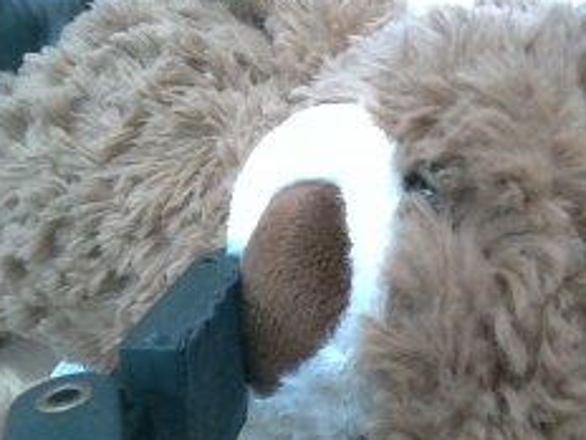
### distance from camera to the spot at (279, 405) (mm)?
85 mm.

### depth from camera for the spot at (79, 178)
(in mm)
147 mm.

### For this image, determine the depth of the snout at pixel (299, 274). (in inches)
3.3 in.

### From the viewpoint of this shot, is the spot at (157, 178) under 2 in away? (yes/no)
No.

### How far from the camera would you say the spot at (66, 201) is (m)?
0.146 m.

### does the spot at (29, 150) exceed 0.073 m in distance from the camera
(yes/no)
Yes.

